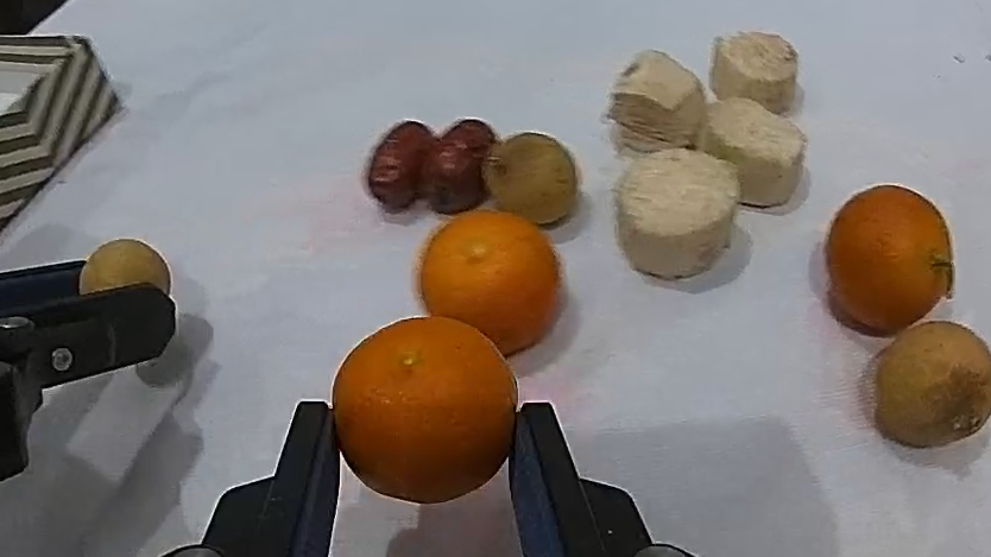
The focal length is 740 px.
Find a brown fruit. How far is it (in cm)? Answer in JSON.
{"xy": [532, 183], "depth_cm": 18.6}
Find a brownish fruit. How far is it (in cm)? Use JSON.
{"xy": [393, 172], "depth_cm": 20.4}
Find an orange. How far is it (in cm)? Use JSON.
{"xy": [420, 397], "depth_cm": 11.2}
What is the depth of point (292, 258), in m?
0.212
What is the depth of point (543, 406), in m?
0.117
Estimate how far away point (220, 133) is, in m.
0.265
